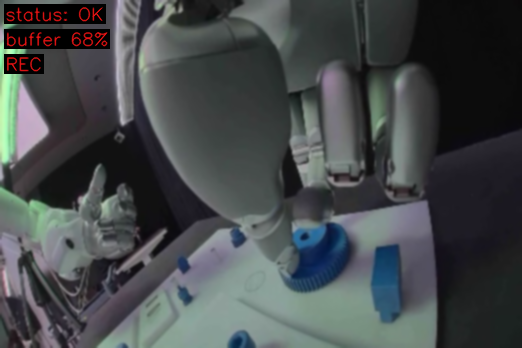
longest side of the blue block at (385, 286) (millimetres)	31
